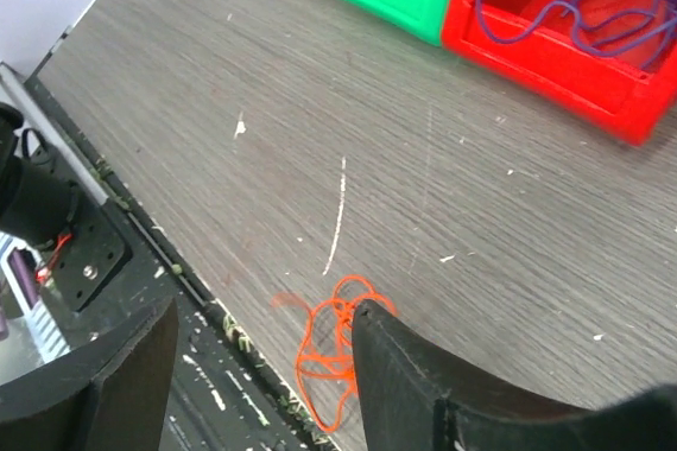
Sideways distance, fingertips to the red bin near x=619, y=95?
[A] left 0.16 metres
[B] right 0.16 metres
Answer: B
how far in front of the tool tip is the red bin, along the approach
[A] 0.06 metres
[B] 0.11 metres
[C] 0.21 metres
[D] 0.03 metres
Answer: B
